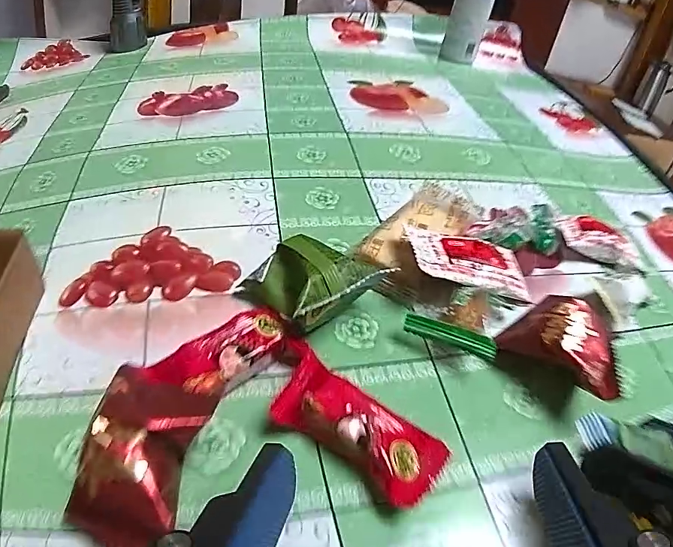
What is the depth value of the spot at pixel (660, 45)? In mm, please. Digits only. 1703
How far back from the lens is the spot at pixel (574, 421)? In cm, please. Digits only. 18.2
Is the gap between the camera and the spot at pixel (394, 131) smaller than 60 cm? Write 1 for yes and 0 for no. 1
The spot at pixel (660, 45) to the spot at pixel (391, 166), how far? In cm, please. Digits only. 234.8
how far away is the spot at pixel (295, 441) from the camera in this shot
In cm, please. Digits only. 16.9
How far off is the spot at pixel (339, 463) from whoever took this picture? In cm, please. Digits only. 16.3
